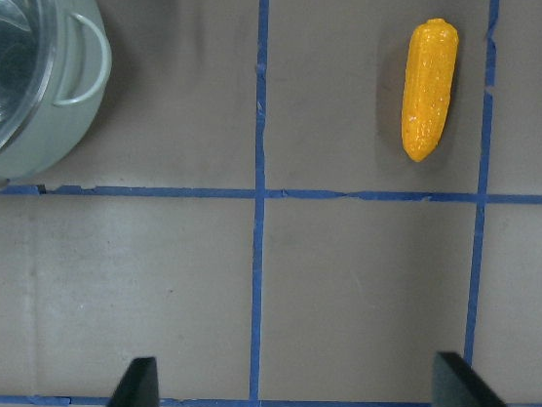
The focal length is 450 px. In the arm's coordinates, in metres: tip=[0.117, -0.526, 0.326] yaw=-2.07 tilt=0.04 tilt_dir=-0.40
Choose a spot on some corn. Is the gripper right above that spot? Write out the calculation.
Corn: at (433, 50)
Going straight down, the gripper lands at: (272, 240)
Offset right in the image ~ 0.154 m
Offset up in the image ~ 0.185 m
Image right, in the arm's axes = (cos(yaw), sin(yaw)) = (cos(-2.07), sin(-2.07)) = (-0.479, -0.878)
Image up, in the arm's axes = (-sin(yaw), cos(yaw)) = (0.878, -0.479)
Move = offset right * image right + offset up * image up = 0.154 * (-0.479, -0.878) + 0.185 * (0.878, -0.479) = (0.089, -0.224) m
Goal = tip + move = (0.117, -0.526) + (0.089, -0.224) = (0.206, -0.750) m
Distance to move = sqrt(0.089**2 + (-0.224)**2) = 0.241 m
Lined up (within 0.02 m)? 0.241 >= 0.02, so no
